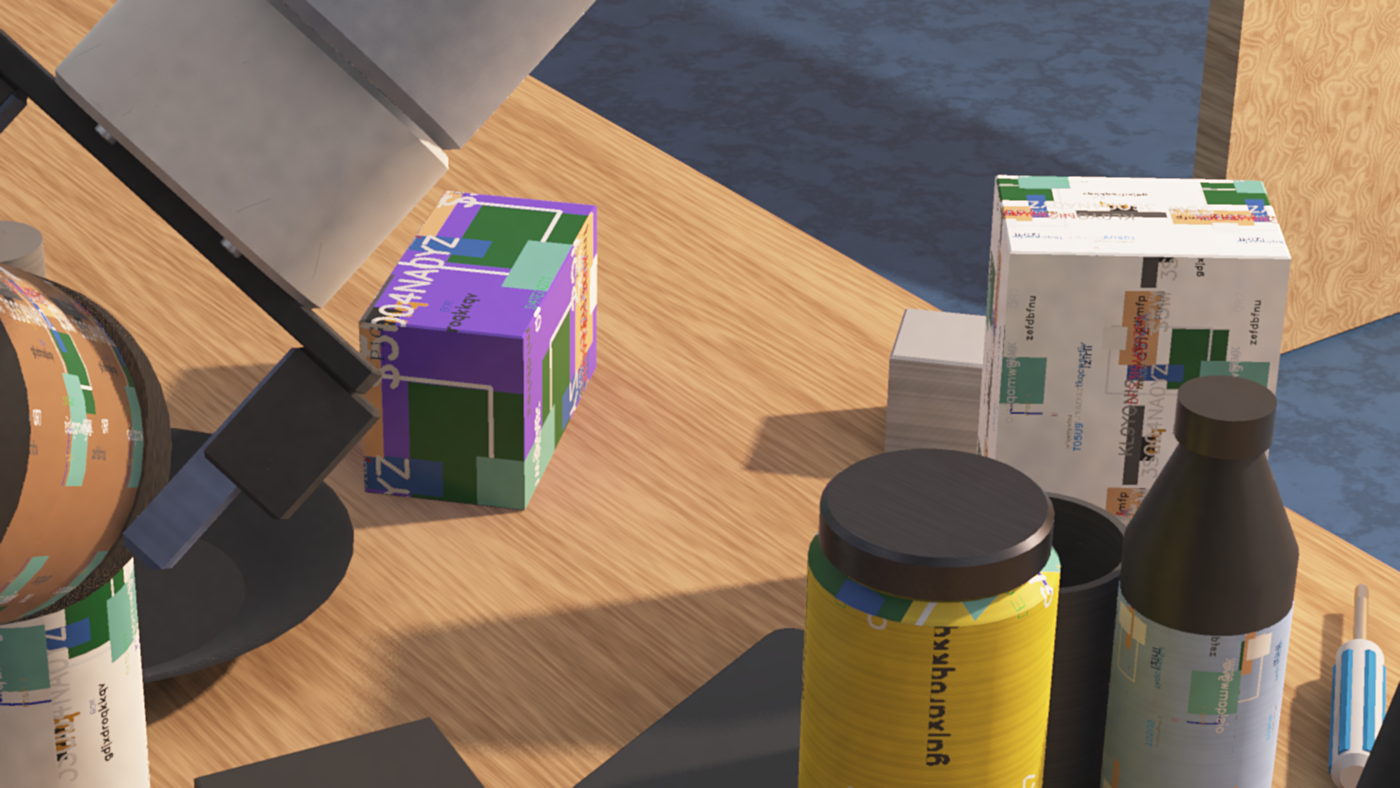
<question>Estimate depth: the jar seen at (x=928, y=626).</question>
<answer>I'd estimate 35.5 in.</answer>
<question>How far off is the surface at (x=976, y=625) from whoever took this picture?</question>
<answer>That's 35.5 in.</answer>
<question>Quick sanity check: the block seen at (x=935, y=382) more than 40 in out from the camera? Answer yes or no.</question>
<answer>yes</answer>
